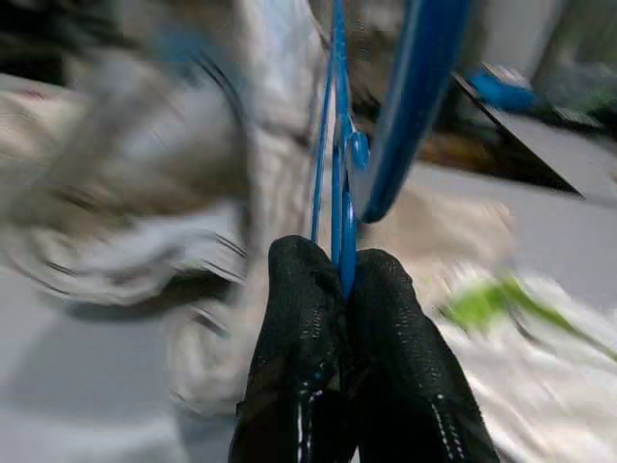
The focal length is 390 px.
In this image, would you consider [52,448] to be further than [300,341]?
Yes

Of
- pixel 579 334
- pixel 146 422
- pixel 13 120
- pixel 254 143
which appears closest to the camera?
pixel 254 143

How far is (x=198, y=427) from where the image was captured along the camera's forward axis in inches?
9.20

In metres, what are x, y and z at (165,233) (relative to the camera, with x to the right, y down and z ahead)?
(-0.098, 0.003, 0.263)

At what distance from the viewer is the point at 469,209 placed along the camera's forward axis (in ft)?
1.33

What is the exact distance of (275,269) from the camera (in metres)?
0.08

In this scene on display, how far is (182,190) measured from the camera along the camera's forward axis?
261 mm

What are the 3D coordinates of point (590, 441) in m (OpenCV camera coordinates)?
(0.172, 0.130, 0.239)

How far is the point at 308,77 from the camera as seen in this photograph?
205 mm

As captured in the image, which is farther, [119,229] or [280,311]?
[119,229]

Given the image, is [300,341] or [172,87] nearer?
[300,341]

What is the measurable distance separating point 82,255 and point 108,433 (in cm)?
11.4

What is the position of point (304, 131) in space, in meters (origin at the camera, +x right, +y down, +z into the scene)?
(-0.003, -0.051, 0.203)

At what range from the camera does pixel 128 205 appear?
0.27 m

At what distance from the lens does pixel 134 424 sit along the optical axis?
23.1 centimetres

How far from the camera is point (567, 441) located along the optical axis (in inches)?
9.35

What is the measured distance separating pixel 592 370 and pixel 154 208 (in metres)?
0.33

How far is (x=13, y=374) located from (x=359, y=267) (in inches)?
10.71

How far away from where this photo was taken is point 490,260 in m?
0.39

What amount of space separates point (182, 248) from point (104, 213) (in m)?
0.06

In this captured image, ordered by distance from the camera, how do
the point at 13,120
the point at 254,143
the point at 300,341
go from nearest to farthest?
the point at 300,341
the point at 254,143
the point at 13,120

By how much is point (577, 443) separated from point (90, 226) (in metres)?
0.34

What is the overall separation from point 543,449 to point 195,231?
0.26 m
